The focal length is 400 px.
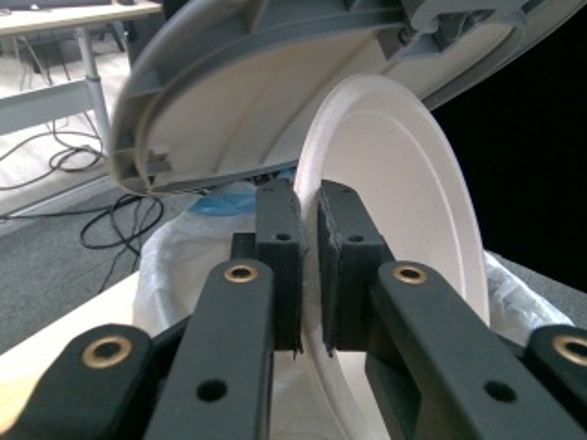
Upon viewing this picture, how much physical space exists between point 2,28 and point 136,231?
0.788m

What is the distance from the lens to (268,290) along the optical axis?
0.071 meters

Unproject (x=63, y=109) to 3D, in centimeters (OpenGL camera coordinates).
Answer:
(-104.3, 50.3, -175.1)

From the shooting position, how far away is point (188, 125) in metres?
0.164

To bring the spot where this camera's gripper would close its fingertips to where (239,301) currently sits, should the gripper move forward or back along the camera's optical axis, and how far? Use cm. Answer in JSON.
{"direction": "back", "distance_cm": 4.4}

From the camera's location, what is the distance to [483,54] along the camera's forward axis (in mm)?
192

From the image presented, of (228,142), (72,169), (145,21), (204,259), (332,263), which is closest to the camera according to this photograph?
(332,263)

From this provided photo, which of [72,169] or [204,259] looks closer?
[204,259]

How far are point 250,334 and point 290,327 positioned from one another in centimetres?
2.8

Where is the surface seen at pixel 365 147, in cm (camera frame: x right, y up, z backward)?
(3.4, 3.4, -19.0)

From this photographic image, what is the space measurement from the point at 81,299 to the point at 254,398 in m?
1.423

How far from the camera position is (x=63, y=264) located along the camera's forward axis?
1.387 m

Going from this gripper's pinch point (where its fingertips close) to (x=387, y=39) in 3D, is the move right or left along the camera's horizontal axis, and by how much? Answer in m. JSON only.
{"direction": "right", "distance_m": 0.024}

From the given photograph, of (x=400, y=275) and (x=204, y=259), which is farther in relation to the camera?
(x=204, y=259)

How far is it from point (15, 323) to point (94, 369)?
1.422 metres

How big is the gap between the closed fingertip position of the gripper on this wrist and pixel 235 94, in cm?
7.2

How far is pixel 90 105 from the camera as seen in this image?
1853 mm

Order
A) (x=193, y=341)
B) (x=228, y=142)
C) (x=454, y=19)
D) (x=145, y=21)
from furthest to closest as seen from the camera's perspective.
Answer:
(x=145, y=21) → (x=228, y=142) → (x=454, y=19) → (x=193, y=341)

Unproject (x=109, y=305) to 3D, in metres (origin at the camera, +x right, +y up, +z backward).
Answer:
(-0.230, -0.106, -0.485)

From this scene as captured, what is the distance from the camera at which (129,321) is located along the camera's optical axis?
46.9 cm

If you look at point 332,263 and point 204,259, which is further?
point 204,259

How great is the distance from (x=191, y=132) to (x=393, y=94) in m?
0.091

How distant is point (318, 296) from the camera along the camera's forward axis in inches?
3.91

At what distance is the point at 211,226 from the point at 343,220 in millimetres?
169

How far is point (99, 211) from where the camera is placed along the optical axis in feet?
5.425

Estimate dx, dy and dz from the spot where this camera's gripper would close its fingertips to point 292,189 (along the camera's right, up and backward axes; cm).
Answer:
(-0.6, 1.1, -0.2)

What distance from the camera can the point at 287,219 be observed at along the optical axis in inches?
3.66
